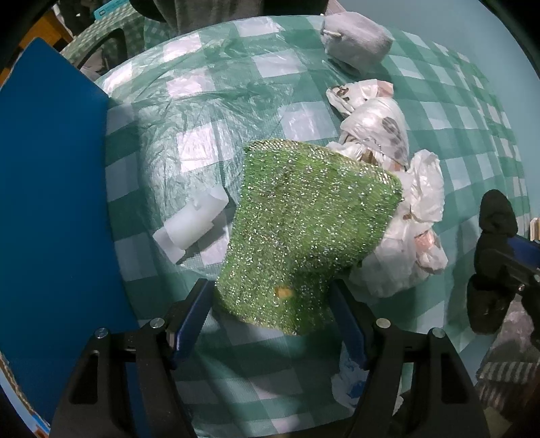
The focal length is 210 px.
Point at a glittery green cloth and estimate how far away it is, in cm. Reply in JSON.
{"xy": [314, 210], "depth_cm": 9.2}
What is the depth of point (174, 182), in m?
0.124
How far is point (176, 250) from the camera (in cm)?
12.1
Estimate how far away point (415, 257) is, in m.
0.095
